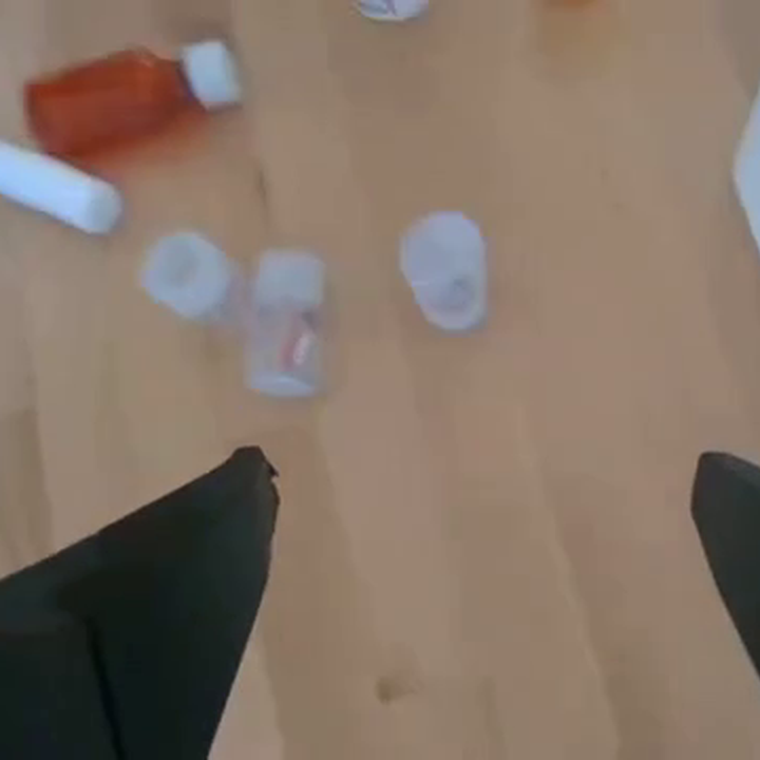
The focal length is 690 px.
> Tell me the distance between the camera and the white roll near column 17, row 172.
337mm
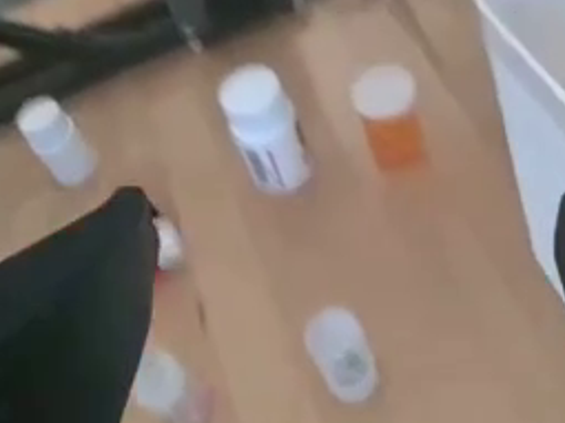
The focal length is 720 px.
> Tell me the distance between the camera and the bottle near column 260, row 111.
496mm
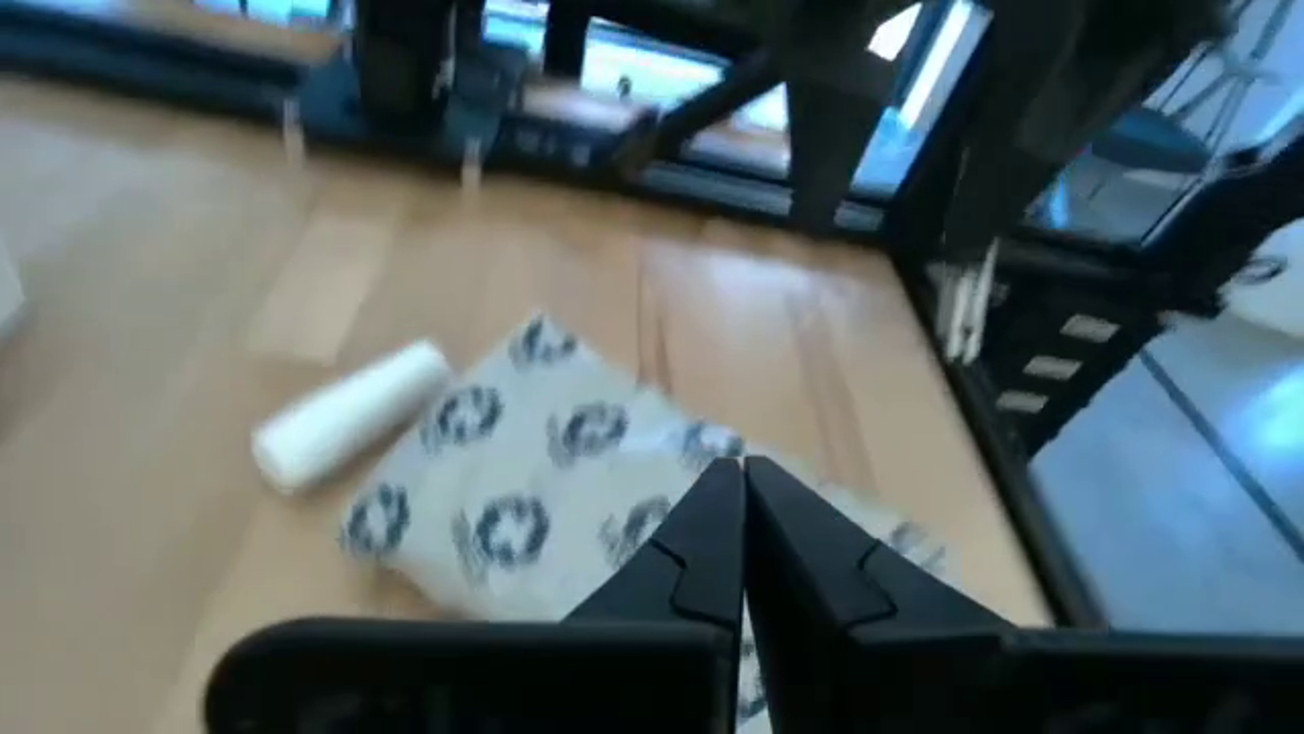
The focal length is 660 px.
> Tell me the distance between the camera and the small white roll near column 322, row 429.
255mm
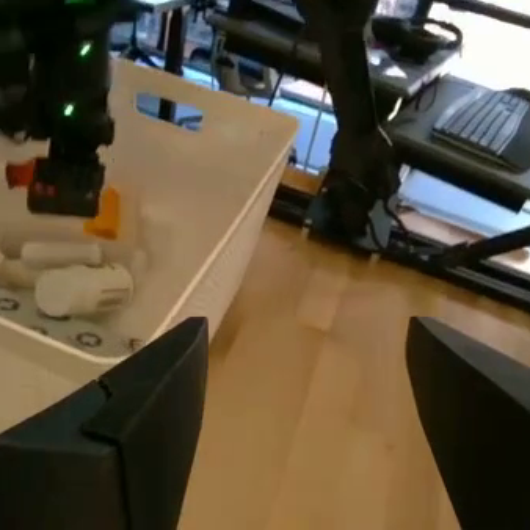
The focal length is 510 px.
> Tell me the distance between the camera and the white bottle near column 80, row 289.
482mm
